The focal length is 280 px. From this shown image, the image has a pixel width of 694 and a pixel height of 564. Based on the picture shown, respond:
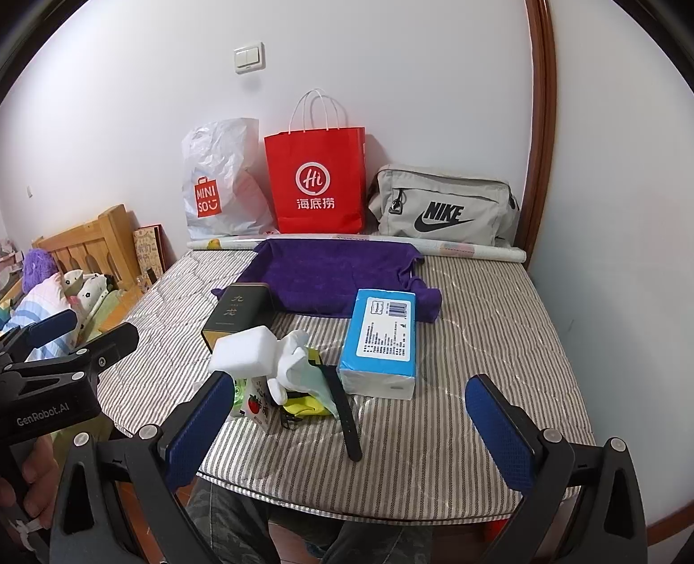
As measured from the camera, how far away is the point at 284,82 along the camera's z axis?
59.0 cm

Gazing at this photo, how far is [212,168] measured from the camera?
0.591 m

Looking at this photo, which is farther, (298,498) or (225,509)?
(225,509)

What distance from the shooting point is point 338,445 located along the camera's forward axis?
28.1cm

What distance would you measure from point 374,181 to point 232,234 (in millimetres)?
401

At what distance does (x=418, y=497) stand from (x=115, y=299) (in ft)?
4.316

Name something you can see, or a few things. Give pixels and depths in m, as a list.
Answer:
- purple cloth tray (331, 275): 0.563 m
- dark tin box (237, 311): 0.388 m
- white glove (290, 358): 0.291 m
- black strap (346, 417): 0.300 m
- white foam block (242, 353): 0.282 m
- blue tissue pack (382, 343): 0.334 m

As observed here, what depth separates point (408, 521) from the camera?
20.9cm

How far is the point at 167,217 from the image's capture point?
86.3cm

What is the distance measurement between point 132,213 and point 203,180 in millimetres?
583

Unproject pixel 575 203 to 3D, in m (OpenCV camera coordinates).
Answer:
(0.547, -0.199, 0.474)

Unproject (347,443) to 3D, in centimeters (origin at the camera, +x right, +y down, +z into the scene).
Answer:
(0.0, 18.4, 27.5)

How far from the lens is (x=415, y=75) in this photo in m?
0.548

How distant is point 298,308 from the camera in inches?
18.31

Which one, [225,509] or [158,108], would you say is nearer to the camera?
[225,509]

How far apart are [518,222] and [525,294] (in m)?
0.348

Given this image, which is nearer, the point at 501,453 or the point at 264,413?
the point at 501,453

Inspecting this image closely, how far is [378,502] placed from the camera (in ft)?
0.725
